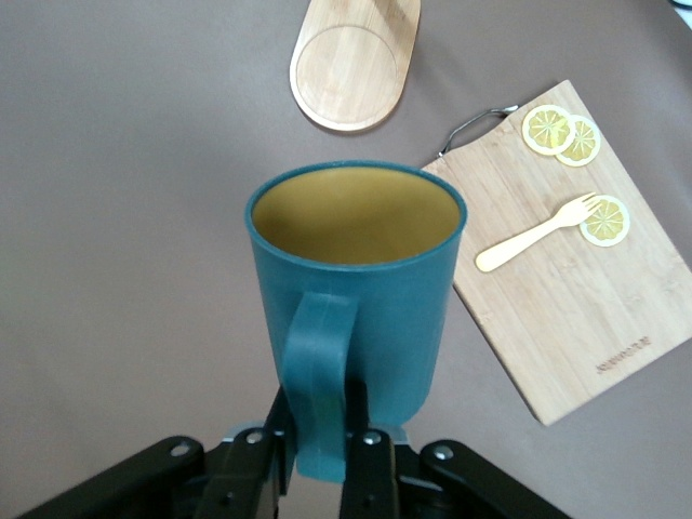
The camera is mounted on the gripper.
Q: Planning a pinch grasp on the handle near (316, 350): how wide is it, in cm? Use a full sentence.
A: The handle near (316, 350) is roughly 1.8 centimeters across.
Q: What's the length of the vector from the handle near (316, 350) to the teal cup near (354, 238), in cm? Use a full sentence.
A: Taking depth into account, the handle near (316, 350) and the teal cup near (354, 238) are 9.3 centimeters apart.
